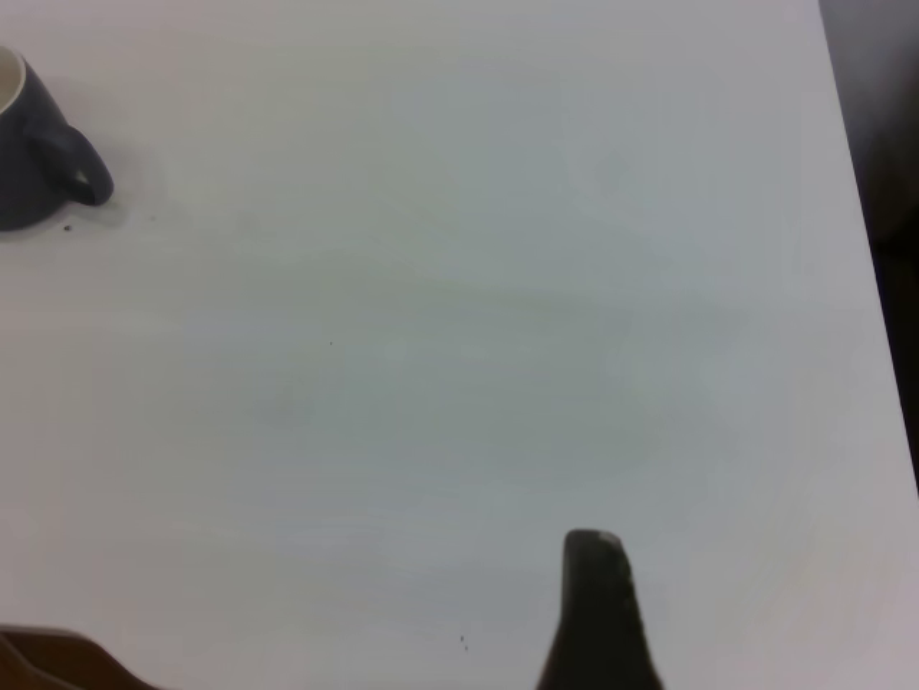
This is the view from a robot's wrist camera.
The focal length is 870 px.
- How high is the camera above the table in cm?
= 46.1
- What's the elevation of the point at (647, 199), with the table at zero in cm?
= 0.0
